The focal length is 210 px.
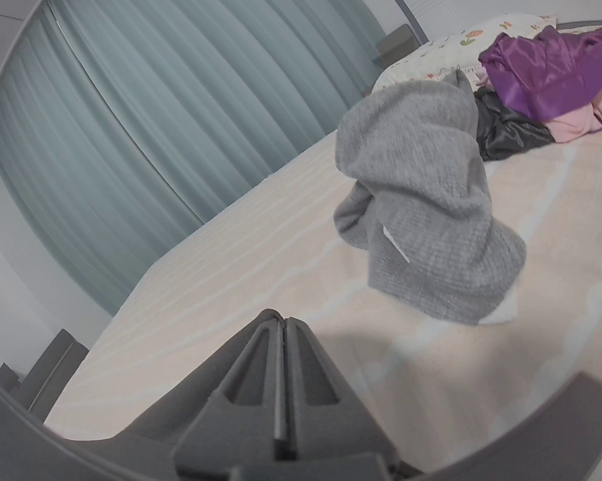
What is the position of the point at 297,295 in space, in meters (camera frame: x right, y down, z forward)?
(-0.004, 0.061, 0.236)

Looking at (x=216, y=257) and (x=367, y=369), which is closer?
(x=367, y=369)

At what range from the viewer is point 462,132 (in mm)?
143

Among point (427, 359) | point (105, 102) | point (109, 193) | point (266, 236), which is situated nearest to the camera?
point (427, 359)

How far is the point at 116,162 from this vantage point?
1072 millimetres

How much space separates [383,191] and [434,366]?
0.411 feet

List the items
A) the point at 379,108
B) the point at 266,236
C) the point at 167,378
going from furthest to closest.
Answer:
the point at 266,236
the point at 167,378
the point at 379,108

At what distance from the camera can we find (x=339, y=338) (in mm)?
168

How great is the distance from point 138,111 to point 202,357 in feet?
4.82

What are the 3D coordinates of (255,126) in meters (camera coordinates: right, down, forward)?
(-0.259, -0.662, 1.116)

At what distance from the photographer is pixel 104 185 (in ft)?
3.70

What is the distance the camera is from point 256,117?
109.3 cm

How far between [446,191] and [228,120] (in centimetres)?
127.5

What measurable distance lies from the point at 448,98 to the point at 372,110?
0.08 meters

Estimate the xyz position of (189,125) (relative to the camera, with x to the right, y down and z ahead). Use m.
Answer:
(-0.662, -0.675, 1.051)

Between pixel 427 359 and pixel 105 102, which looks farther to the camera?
pixel 105 102

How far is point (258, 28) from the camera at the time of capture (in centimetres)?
84.0

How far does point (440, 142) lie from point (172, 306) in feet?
1.75

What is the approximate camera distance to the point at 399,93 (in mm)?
171

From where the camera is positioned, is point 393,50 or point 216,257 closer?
point 216,257

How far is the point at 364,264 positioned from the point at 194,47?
4.720 feet

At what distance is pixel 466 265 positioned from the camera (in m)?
0.10

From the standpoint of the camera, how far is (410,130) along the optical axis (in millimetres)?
145
